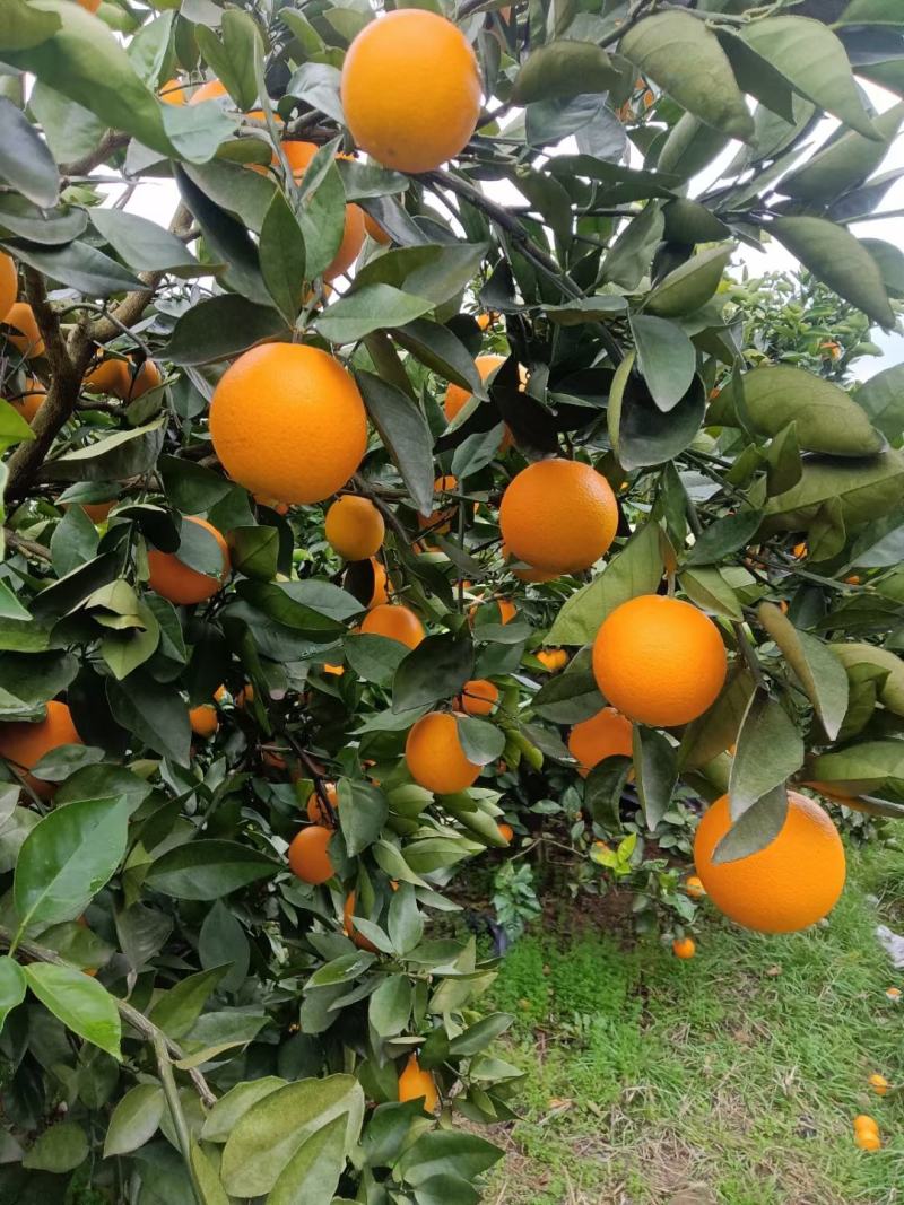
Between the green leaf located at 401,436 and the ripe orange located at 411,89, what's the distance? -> 168 mm
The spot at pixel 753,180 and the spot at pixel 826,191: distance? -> 47 mm
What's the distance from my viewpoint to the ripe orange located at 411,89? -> 534 mm
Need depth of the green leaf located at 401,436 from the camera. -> 609 mm
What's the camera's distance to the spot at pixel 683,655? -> 589 mm
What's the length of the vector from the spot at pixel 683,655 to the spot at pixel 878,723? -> 114 mm
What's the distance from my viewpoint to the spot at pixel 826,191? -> 630 mm
